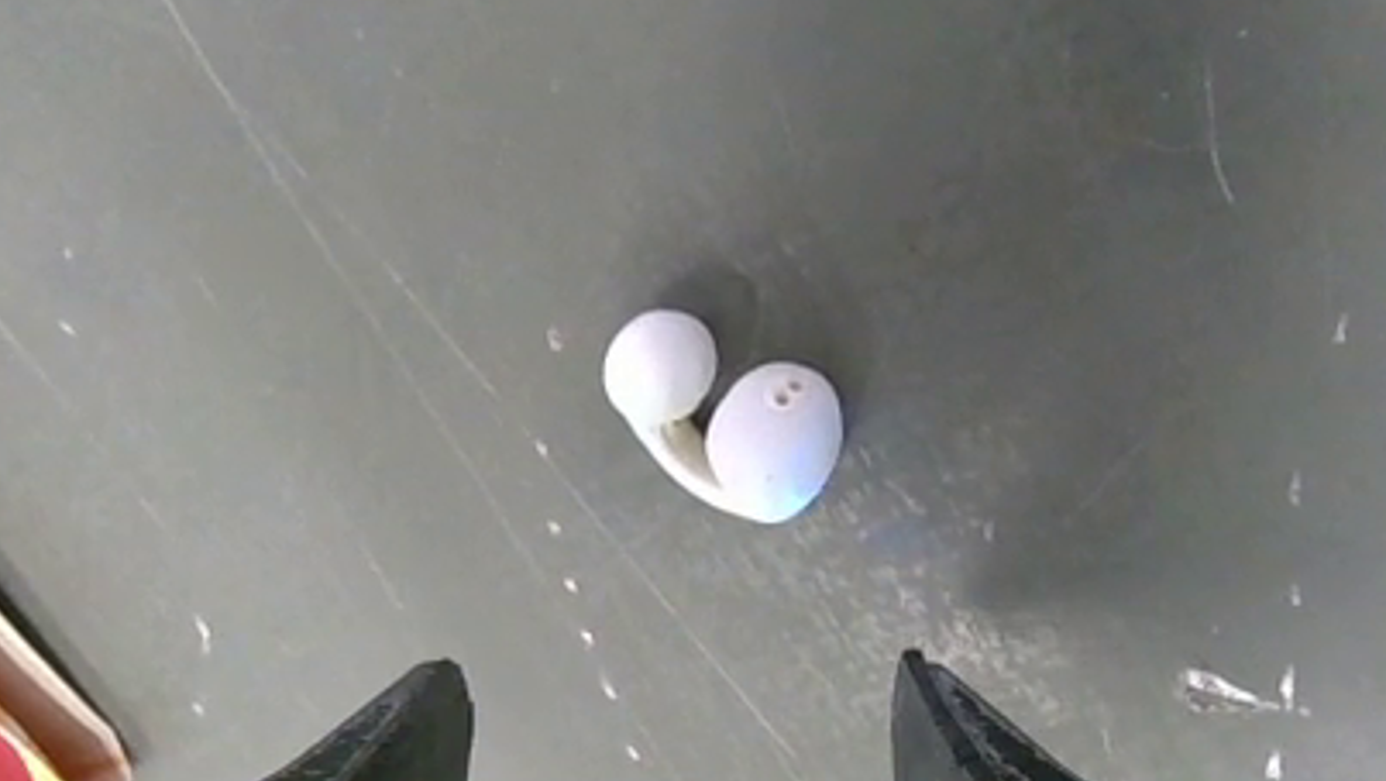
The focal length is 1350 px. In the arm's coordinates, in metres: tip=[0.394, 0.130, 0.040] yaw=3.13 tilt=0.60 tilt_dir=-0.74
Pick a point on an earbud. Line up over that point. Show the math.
Earbud: pixel (765, 459)
Where the gripper would land: (771, 587)
Offset right in the picture ~ 0.005 m
Offset up in the picture ~ 0.024 m
Picture right, in the arm's axes = (cos(yaw), sin(yaw)) = (cos(3.13), sin(3.13)) = (-1.000, 0.012)
Picture up, in the arm's axes = (-sin(yaw), cos(yaw)) = (-0.012, -1.000)
Move = offset right * picture right + offset up * picture up = 0.005 * (-1.000, 0.012) + 0.024 * (-0.012, -1.000) = (-0.005, -0.024) m
Target = tip + move = (0.394, 0.130) + (-0.005, -0.024) = (0.389, 0.106) m
Distance to move = sqrt((-0.005)**2 + (-0.024)**2) = 0.025 m
Lined up before moving (within 0.02 m)? 0.025 >= 0.02, so no
